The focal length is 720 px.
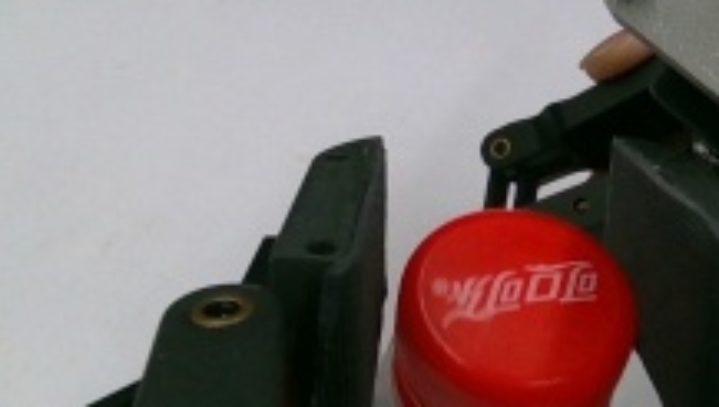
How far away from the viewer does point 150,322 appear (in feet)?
0.994

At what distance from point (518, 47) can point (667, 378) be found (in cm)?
36.1

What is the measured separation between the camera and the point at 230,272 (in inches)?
12.55

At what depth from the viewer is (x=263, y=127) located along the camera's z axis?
37.1 centimetres

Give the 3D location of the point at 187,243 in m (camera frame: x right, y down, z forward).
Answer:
(-0.074, 0.017, 0.327)

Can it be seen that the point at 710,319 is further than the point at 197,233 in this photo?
No

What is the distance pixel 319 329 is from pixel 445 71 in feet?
1.128

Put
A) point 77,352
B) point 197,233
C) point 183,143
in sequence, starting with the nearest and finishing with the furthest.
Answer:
point 77,352 → point 197,233 → point 183,143

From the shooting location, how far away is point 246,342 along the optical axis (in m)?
0.069

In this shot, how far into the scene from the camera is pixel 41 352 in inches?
11.56

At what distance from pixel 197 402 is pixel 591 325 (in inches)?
1.82

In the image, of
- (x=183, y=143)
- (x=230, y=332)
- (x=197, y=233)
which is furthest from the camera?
(x=183, y=143)

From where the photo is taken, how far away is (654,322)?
0.293 ft

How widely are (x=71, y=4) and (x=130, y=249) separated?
6.89 inches

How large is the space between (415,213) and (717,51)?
0.258 meters

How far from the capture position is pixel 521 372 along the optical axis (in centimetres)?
7.9

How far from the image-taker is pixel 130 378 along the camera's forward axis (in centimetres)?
28.8

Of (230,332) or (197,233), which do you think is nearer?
(230,332)

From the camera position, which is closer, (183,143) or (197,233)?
(197,233)

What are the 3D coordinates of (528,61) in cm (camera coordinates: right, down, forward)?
(10.0, -8.4, 41.6)

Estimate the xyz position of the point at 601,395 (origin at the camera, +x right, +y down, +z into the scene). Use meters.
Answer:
(0.028, 0.022, 0.081)

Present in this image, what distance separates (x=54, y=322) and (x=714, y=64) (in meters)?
0.279

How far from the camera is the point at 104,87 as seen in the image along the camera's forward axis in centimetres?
38.3
